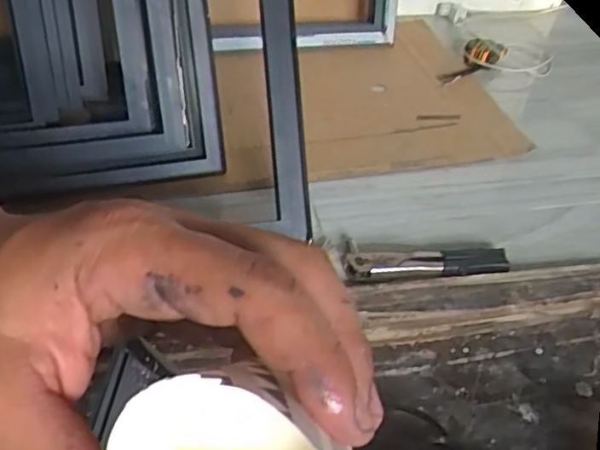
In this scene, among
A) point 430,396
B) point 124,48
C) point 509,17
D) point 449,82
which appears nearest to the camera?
point 430,396

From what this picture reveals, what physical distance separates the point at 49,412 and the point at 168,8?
92.9 centimetres

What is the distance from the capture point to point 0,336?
16.1cm

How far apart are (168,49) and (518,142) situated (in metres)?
0.645

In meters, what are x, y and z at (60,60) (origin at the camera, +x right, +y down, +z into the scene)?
(-0.444, -0.304, 1.149)

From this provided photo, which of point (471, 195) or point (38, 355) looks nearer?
point (38, 355)

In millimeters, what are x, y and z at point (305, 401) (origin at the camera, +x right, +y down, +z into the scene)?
(1, 42, 149)

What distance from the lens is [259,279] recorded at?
5.83 inches

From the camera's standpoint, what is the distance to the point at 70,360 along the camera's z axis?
166 mm

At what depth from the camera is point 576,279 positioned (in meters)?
0.905

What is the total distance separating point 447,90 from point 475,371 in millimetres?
689

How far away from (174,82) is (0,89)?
0.350m

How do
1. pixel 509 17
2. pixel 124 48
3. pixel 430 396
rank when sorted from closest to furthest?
pixel 430 396, pixel 124 48, pixel 509 17

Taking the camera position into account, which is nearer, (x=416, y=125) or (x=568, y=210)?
(x=568, y=210)

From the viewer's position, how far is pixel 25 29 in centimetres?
110.7

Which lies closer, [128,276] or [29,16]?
[128,276]

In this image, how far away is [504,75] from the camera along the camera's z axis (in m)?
1.363

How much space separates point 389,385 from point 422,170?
462 mm

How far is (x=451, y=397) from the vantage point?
2.457 ft

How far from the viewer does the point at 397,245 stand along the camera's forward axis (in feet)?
3.088

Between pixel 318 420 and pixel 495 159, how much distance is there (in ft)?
3.453

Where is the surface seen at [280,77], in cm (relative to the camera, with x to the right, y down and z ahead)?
(-3.0, -23.0, 96.6)

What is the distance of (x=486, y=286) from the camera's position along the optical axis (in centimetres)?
88.5
